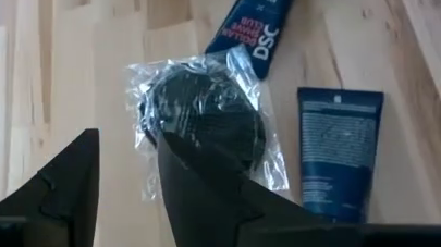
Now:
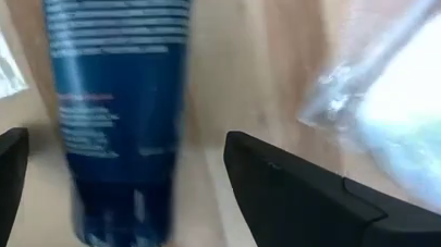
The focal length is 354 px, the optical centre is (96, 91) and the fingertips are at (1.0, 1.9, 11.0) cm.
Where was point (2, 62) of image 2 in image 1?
[281, 171]
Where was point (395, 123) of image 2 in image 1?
out of view
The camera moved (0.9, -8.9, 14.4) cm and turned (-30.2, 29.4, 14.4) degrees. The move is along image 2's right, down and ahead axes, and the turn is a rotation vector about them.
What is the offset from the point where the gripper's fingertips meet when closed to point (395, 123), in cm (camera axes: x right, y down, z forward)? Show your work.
Match in image 1: out of view, so can't triangulate
Estimated depth ≈ 9.9 cm
Right of the camera = (x - centre x) × depth / focal length = (395 - 96) × 9.9 / 354 = 8.4 cm
Down from the camera = (y - centre y) × depth / focal length = (123 - 91) × 9.9 / 354 = 0.9 cm
From the fingertips = (right, down, depth) - fingertips = (8.4, 0.9, 9.9) - (1.0, 1.9, 11.0) = (7.4, -1.0, -1.1) cm
Between the fingers? no
